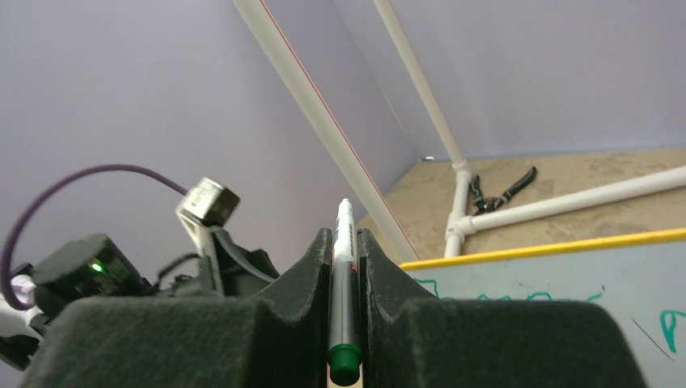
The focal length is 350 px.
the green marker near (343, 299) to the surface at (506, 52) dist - 71.0cm
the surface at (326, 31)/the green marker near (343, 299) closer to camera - the green marker near (343, 299)
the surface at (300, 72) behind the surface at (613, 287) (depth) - 13.1cm
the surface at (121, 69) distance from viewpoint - 66.3cm
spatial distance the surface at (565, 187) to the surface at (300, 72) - 49.9cm
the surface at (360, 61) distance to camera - 94.9cm
